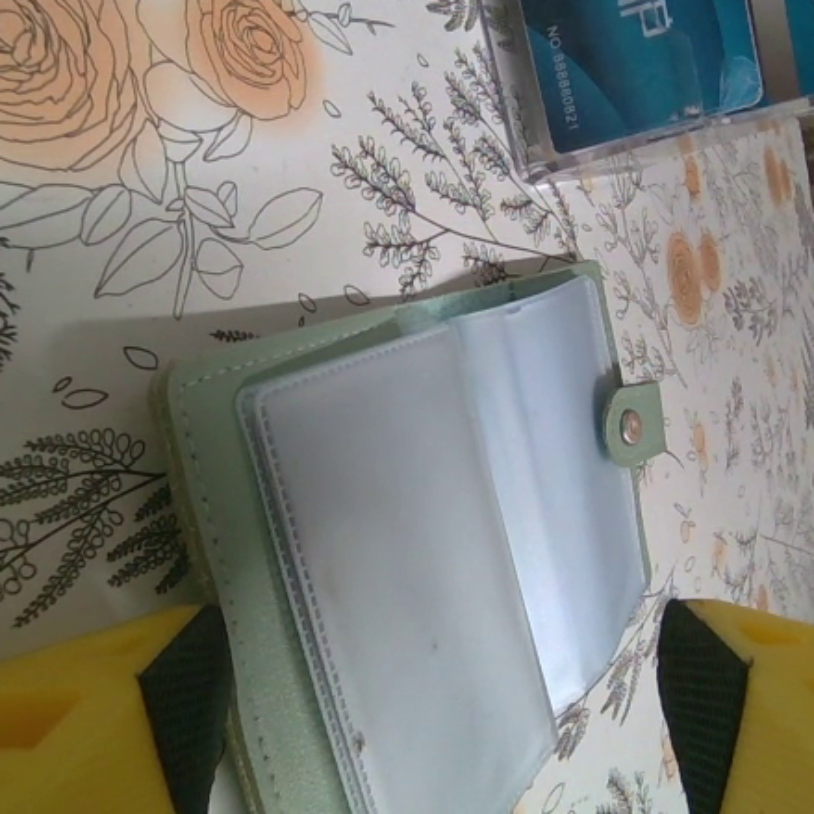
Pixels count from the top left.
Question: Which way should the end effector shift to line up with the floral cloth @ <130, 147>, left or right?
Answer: Left.

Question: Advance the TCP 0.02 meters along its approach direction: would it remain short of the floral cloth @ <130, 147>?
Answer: Yes.

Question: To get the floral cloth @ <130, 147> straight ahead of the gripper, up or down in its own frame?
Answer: Up.

